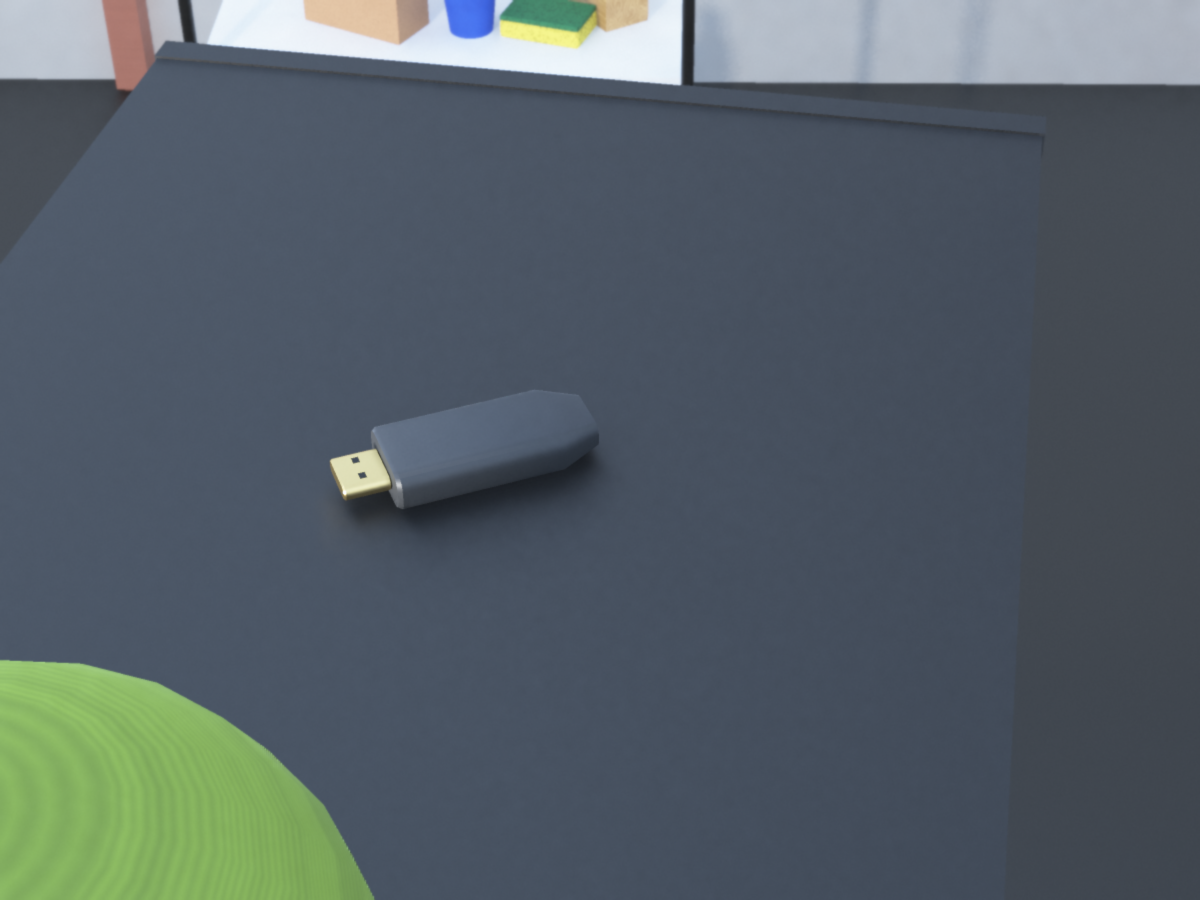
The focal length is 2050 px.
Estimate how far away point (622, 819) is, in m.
0.24
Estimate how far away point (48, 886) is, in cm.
15.4
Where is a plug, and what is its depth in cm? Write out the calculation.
Location: (469, 448)
Endpoints: (336, 480), (592, 418)
Apparent size = √((592 - 336)² + (480 - 418)²) = 263 px
Actual size ≈ 3.8 cm
Depth = focal length × actual size / apparent size = 2050 × 3.8 / 263 = 29.6 cm
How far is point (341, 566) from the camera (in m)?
0.28
